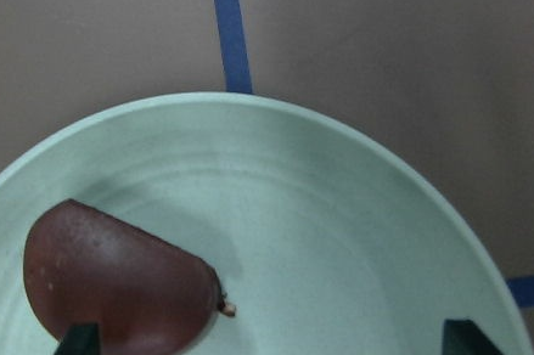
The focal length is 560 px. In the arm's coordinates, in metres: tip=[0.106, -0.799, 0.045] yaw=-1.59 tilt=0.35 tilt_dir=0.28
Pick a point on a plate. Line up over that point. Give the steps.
Plate: pixel (343, 259)
Where the gripper would land: (270, 322)
Gap right in the picture ≈ 0.026 m
Gap up in the picture ≈ 0.021 m
Picture right, in the arm's axes = (cos(yaw), sin(yaw)) = (cos(-1.59), sin(-1.59)) = (-0.019, -1.000)
Picture up, in the arm's axes = (-sin(yaw), cos(yaw)) = (1.000, -0.019)
Move = gap right * picture right + gap up * picture up = 0.026 * (-0.019, -1.000) + 0.021 * (1.000, -0.019) = (0.021, -0.026) m
Goal = tip + move = (0.106, -0.799) + (0.021, -0.026) = (0.127, -0.825) m
Length of the move = sqrt(0.021^2 + (-0.026)^2) = 0.033 m
Lined up before the move (within 0.02 m)? 0.033 >= 0.02, so no
